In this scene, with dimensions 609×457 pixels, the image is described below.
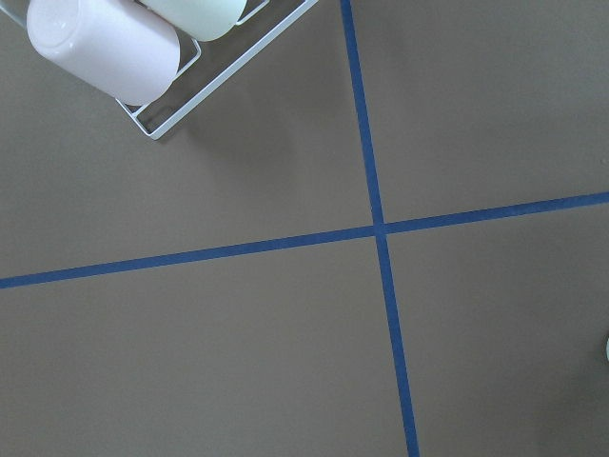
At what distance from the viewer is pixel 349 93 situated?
16.59 inches

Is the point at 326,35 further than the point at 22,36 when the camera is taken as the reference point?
No

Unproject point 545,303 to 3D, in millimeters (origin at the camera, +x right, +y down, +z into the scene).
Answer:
(213, 64, 392)

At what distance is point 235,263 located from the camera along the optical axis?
1.381 ft

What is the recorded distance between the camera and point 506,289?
1.299 feet

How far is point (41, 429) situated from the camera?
1.404 ft

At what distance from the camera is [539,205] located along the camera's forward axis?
398 mm

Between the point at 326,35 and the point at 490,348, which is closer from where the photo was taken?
the point at 490,348

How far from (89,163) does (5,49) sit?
0.158 m

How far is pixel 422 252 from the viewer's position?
0.405m

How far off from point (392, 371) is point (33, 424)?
13.79 inches

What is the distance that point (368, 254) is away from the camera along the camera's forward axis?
1.344 feet

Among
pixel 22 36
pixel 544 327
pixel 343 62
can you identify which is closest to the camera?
pixel 544 327

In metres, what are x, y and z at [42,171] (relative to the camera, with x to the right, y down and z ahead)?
(-0.265, -0.060, 0.446)

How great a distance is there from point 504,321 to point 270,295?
0.696 feet

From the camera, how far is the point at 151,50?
32.4cm

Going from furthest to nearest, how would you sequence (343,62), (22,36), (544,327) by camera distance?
(22,36)
(343,62)
(544,327)

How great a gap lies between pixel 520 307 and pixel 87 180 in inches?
16.85

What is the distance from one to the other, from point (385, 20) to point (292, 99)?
116mm

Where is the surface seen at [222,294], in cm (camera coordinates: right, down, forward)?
(-7.8, 6.0, 42.0)

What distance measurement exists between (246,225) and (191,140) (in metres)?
0.100

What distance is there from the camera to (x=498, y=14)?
1.356ft
